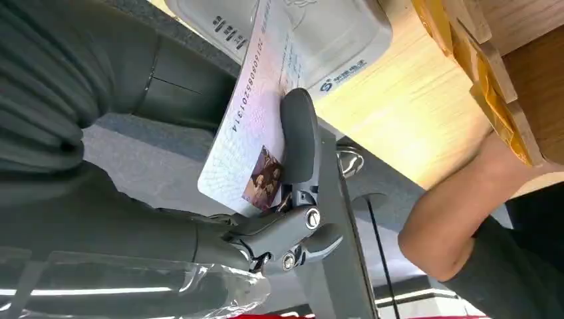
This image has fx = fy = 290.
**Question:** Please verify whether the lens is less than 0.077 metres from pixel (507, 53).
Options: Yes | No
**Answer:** No

